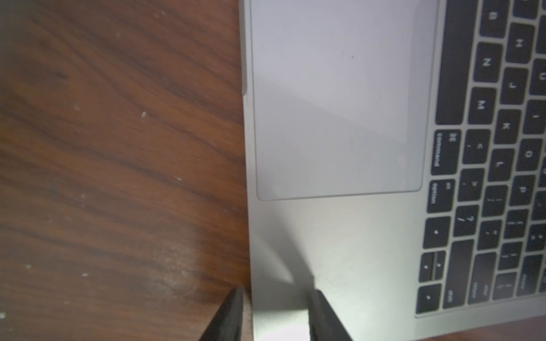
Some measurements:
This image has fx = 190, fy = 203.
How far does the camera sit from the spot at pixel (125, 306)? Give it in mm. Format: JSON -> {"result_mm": 89}
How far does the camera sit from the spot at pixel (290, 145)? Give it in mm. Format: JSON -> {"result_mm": 92}
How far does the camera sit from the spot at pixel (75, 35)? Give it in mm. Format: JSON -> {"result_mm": 78}
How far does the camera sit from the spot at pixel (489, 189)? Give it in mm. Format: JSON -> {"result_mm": 117}
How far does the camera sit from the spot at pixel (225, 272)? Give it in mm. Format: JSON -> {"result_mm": 97}
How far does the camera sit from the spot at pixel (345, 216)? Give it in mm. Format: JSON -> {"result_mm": 101}
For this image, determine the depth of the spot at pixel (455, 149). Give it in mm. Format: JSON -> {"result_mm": 109}
